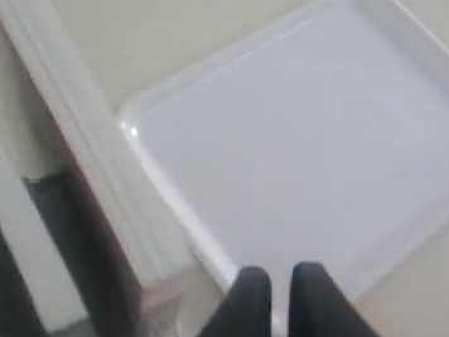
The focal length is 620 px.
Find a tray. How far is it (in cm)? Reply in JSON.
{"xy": [320, 139], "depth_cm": 44.2}
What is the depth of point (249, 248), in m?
0.396
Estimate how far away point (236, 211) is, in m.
0.406
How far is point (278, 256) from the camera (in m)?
0.396
